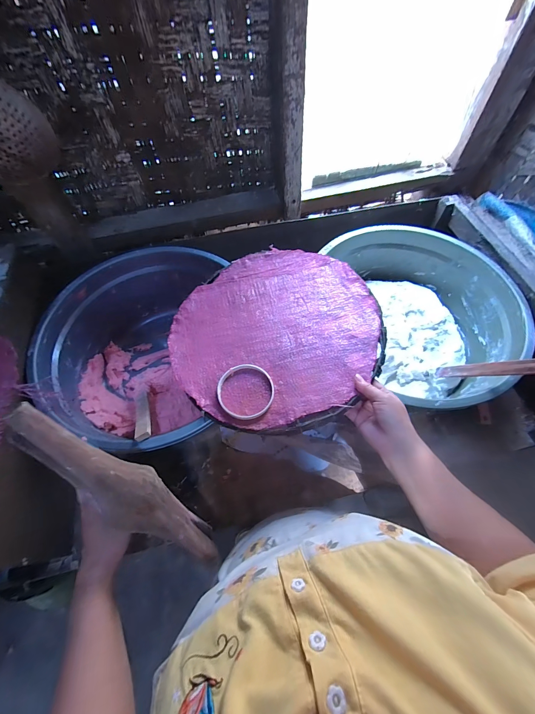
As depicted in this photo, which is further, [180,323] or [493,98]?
[493,98]

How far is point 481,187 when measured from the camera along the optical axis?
0.793m

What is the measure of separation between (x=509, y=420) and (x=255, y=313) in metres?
0.568

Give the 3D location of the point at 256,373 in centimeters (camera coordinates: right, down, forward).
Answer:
(-1.8, 2.7, 46.7)

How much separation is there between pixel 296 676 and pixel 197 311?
1.552 feet

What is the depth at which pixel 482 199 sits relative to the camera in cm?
76.7

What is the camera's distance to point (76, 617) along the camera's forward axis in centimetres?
30.7

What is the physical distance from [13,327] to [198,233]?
519mm

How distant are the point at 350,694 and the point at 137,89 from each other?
85.7 cm

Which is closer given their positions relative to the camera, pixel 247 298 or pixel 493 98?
pixel 247 298

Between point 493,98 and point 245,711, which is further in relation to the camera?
point 493,98

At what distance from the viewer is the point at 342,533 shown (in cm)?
29.4

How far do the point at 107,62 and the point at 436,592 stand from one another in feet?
2.814

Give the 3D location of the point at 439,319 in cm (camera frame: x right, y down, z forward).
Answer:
(37.8, -8.2, 63.3)

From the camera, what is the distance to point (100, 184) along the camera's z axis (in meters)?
0.669

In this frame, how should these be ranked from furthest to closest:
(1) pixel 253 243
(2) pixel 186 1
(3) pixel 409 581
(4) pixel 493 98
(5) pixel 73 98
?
(1) pixel 253 243 → (4) pixel 493 98 → (5) pixel 73 98 → (2) pixel 186 1 → (3) pixel 409 581

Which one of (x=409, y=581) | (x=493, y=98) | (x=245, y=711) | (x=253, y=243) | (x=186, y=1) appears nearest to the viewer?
(x=245, y=711)

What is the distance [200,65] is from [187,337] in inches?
19.97

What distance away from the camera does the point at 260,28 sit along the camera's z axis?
0.503 metres

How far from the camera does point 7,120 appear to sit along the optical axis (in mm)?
393

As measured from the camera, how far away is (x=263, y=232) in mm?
901

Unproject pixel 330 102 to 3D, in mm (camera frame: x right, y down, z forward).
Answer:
(216, -875, 990)

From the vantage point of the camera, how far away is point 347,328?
1.602 feet
